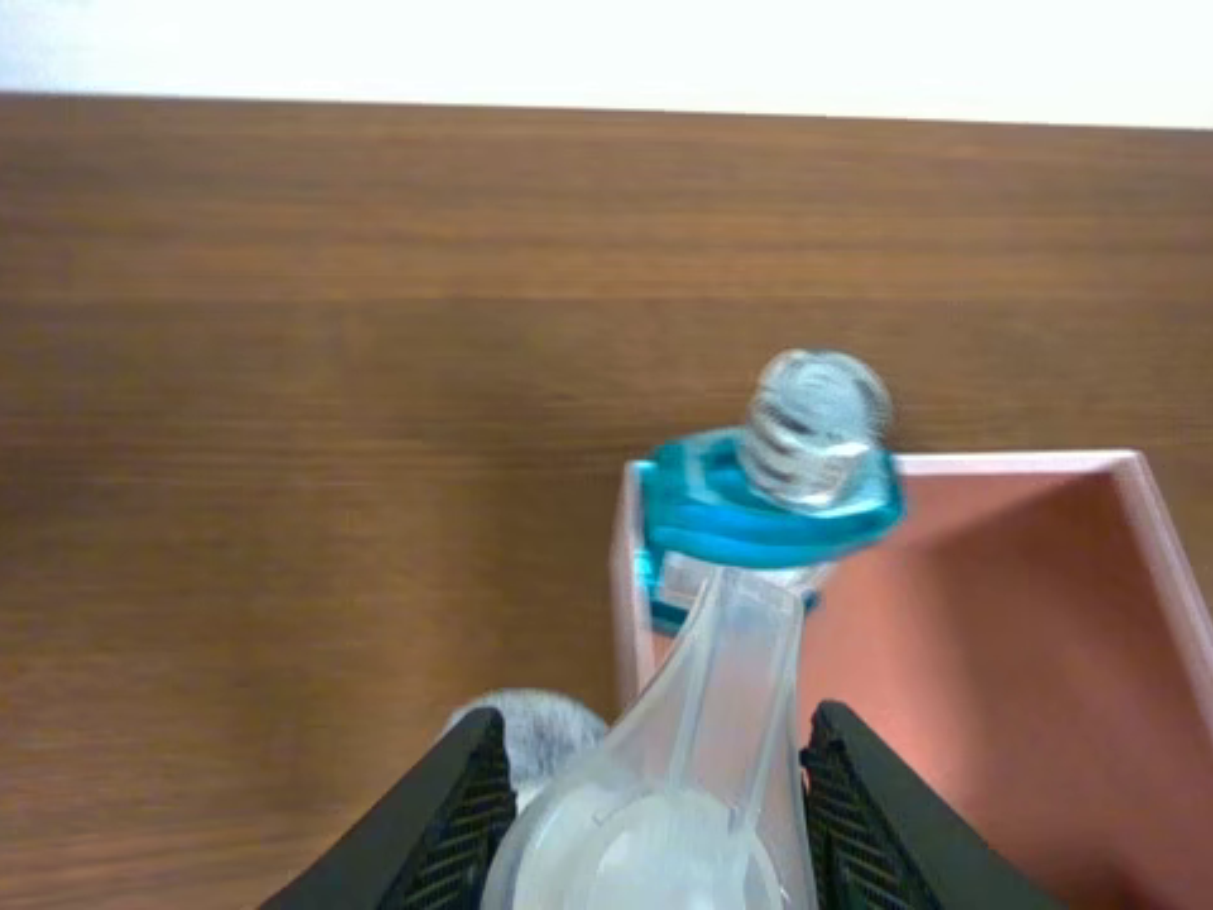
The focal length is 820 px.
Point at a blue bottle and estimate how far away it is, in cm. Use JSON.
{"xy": [769, 491], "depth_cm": 21.8}
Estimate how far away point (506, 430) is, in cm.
38.7
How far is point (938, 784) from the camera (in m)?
0.329
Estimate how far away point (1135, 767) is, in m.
0.304
